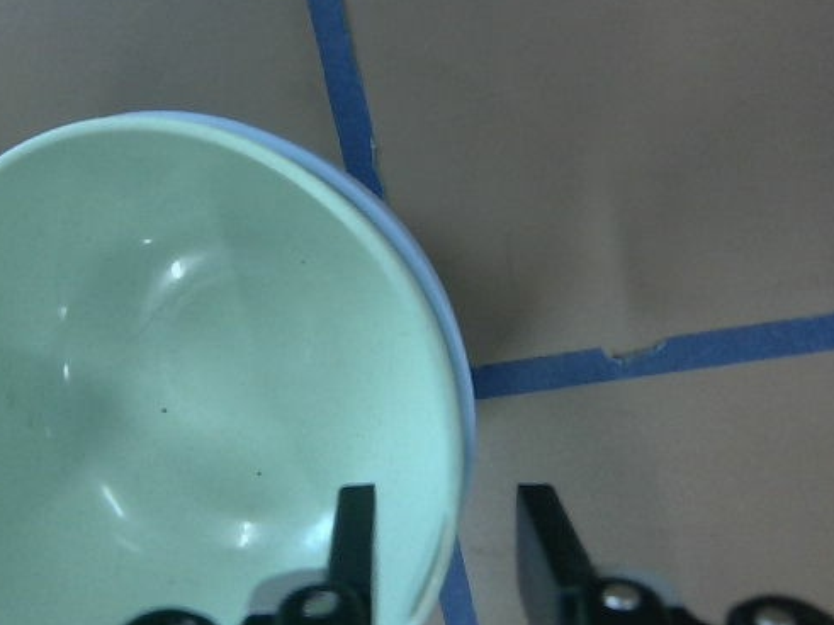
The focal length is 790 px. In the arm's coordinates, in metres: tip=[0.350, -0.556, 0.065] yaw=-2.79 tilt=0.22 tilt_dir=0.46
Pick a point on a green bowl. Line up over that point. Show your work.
Green bowl: pixel (167, 333)
Going straight down, the gripper lands at: (446, 529)
Gap right in the image ≈ -0.086 m
Gap up in the image ≈ 0.026 m
Image right, in the arm's axes = (cos(yaw), sin(yaw)) = (cos(-2.79), sin(-2.79)) = (-0.939, -0.344)
Image up, in the arm's axes = (-sin(yaw), cos(yaw)) = (0.344, -0.939)
Move = gap right · image right + gap up · image up = -0.086 · (-0.939, -0.344) + 0.026 · (0.344, -0.939) = (0.090, 0.005) m
Target = tip + move = (0.350, -0.556) + (0.090, 0.005) = (0.440, -0.551) m
Length of the move = √(0.090² + 0.005²) = 0.090 m
Lined up already (within 0.02 m)? 0.090 ≥ 0.02, so no
